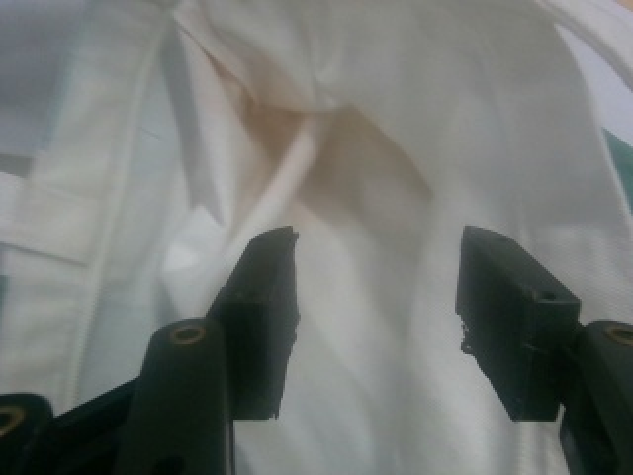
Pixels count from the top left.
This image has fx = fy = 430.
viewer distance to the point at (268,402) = 0.079 metres
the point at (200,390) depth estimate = 0.058 metres
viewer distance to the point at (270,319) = 0.076 metres
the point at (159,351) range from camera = 0.067 metres
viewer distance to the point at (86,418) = 0.062 metres
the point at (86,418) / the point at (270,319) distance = 0.030 metres
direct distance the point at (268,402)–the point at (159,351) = 0.024 metres
